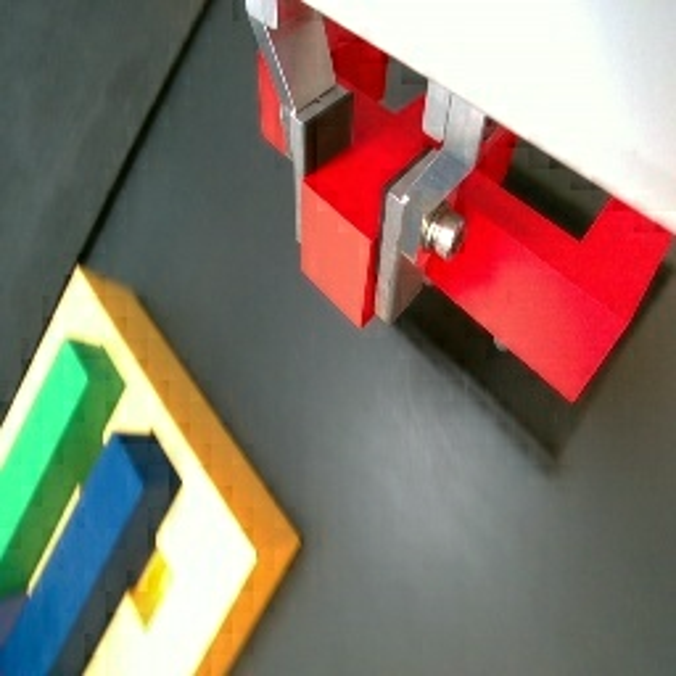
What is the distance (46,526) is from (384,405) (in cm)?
23.9

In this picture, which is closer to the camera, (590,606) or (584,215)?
(590,606)

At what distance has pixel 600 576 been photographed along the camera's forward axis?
0.20 m

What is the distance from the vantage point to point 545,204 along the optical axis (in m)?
0.23

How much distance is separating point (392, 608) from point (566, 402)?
5.08 inches

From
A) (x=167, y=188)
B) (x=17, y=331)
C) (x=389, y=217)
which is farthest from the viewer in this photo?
(x=17, y=331)

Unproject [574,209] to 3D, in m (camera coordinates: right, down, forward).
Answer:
(0.136, -0.055, 0.227)

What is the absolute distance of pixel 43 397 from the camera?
0.27 meters

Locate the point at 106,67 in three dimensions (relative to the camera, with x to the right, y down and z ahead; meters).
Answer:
(-0.200, -0.184, 0.367)

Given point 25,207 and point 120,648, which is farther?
point 25,207

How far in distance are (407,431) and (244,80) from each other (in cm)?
26.0

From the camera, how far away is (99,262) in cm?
39.7

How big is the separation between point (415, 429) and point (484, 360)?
0.163ft

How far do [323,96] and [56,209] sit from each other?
0.35 meters

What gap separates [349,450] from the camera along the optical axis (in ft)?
0.86

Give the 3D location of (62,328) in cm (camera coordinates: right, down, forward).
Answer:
(-20.8, -0.7, 31.8)

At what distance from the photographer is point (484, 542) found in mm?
223

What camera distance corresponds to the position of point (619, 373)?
0.682ft

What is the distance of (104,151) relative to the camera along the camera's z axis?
1.254 feet

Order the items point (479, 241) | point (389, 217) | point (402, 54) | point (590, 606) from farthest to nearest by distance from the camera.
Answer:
1. point (590, 606)
2. point (479, 241)
3. point (389, 217)
4. point (402, 54)

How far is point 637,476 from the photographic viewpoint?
0.652 feet

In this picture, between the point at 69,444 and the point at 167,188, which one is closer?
the point at 69,444

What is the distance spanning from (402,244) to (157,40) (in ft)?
1.17
